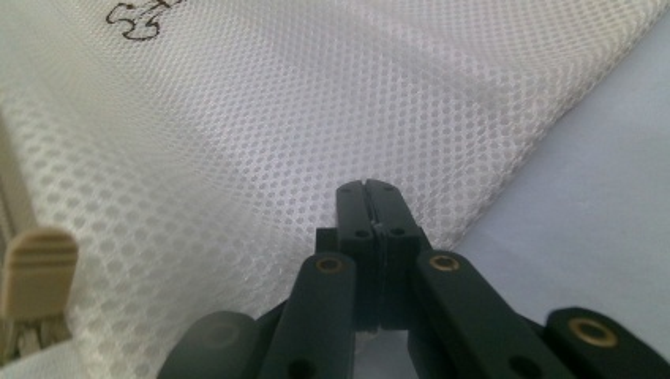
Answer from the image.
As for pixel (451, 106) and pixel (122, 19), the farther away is pixel (122, 19).
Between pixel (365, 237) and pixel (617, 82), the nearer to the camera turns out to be pixel (365, 237).
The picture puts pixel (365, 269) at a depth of 7.5 cm.
